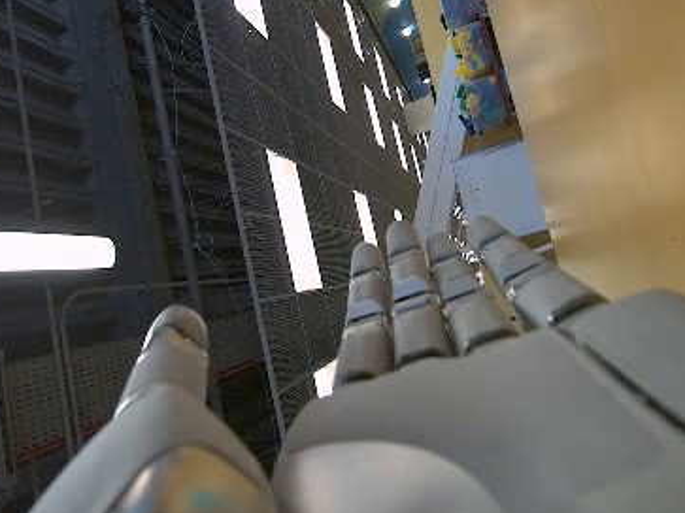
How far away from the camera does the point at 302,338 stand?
3.54m

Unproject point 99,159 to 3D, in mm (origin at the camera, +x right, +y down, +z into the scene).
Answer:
(-1748, -641, 2845)

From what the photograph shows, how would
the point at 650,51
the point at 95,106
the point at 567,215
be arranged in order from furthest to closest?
the point at 95,106 → the point at 567,215 → the point at 650,51

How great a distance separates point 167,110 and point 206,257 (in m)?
1.16

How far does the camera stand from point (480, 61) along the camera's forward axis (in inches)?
177.79

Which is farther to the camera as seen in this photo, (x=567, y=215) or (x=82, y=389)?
(x=82, y=389)

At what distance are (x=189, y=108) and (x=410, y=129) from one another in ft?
10.88

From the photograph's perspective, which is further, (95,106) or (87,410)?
(95,106)

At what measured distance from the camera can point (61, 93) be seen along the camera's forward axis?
8.972 ft

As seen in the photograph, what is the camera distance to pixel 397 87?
5831mm

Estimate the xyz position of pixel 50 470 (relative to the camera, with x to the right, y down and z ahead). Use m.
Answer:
(-1.239, 0.831, 1.679)

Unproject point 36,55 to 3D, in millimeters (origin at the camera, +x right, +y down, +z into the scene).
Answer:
(-2045, -1235, 2607)

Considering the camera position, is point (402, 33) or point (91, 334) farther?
point (402, 33)

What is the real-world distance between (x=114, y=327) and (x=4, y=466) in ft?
2.65

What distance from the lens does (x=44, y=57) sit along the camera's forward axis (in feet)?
8.78

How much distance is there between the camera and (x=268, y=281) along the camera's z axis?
3184mm

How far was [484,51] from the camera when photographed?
14.755 ft

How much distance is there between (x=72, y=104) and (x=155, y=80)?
0.65 m

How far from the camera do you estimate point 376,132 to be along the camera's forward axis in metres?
5.43

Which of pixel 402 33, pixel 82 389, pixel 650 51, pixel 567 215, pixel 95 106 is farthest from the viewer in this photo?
pixel 402 33

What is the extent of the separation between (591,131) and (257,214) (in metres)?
2.75

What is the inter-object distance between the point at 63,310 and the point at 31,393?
35.3 centimetres

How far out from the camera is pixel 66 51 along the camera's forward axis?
290.1cm
